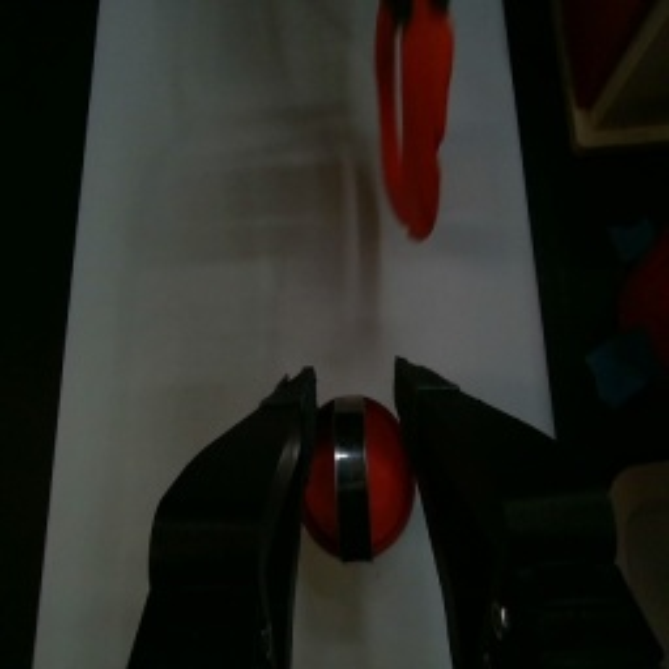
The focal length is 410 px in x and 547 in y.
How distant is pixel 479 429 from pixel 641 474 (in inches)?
6.22

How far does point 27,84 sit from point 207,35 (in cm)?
12.0

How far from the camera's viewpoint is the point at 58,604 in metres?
0.20

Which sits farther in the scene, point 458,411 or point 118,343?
point 118,343

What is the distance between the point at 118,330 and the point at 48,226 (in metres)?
0.07

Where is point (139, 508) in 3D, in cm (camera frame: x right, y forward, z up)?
(-9.9, 20.9, -6.7)

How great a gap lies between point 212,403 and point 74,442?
7.7 cm

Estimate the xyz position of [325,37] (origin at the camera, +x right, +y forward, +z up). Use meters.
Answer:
(-0.004, 0.255, 0.140)

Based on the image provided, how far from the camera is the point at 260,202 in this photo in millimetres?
236

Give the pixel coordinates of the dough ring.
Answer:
(414, 205)

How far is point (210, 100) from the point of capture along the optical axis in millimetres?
252

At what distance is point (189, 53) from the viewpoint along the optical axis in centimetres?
25.9

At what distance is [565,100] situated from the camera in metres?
0.23

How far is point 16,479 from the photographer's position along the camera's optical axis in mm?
216

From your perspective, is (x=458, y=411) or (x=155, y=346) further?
(x=155, y=346)

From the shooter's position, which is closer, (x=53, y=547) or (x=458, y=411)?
(x=458, y=411)

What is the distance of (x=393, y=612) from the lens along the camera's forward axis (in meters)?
0.19

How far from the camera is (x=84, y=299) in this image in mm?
232
